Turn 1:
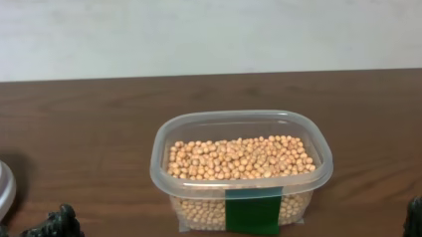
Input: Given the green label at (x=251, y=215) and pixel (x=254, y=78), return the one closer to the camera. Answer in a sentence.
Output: The green label at (x=251, y=215) is closest.
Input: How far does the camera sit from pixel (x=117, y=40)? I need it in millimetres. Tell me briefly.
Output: Maybe 579 millimeters.
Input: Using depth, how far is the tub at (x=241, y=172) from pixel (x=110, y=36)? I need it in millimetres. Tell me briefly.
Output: About 400 millimeters apart.
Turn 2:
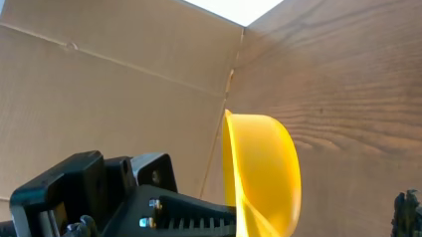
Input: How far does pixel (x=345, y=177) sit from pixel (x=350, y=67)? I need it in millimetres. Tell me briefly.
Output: Just about 165 millimeters.
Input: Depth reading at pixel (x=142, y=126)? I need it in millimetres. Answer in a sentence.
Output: It's 853 millimeters away.
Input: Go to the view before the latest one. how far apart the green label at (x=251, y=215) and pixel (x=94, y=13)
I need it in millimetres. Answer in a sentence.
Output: That's roughly 443 millimeters.
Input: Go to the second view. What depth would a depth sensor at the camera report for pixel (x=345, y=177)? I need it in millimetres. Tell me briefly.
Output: Estimated at 407 millimeters.
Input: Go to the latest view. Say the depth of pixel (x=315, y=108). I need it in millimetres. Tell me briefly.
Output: Estimated at 510 millimeters.
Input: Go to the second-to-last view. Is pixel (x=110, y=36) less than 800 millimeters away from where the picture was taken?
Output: Yep
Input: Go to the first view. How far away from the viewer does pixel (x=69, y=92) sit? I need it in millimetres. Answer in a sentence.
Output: It's roughly 581 millimeters from the lens.
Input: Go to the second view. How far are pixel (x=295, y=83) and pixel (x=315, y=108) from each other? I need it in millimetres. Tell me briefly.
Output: Around 97 millimeters.
